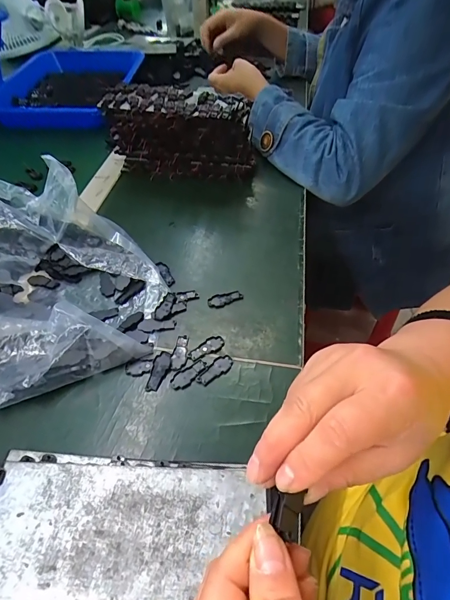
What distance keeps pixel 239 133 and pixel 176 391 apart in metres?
0.37

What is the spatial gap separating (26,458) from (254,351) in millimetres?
212

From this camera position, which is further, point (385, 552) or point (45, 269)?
point (45, 269)

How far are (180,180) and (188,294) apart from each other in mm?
248

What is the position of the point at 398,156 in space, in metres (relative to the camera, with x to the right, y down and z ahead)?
(0.254, -0.209, 0.517)

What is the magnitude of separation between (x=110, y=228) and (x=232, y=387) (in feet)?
0.79

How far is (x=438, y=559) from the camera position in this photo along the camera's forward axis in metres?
0.20

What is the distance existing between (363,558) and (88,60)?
115.6 centimetres

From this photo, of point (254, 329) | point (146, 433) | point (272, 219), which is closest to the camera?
point (146, 433)

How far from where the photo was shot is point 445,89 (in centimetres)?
47.1

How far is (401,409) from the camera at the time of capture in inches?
6.45

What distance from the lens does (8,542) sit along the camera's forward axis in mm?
221

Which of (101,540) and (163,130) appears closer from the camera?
(101,540)

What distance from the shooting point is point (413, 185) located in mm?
607

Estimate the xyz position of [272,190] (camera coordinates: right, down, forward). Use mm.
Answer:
(73, -169, 545)

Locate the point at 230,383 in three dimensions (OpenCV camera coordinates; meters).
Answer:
(0.005, 0.079, 0.333)

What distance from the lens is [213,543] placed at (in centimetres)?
22.0

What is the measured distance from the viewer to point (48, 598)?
20.3cm

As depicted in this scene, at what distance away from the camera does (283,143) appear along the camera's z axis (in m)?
0.56

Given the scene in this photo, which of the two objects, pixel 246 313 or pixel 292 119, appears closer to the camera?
pixel 246 313

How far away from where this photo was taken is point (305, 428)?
6.84 inches

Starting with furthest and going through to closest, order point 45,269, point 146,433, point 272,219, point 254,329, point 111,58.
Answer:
point 111,58 > point 272,219 > point 45,269 > point 254,329 > point 146,433

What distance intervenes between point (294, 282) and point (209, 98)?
308mm
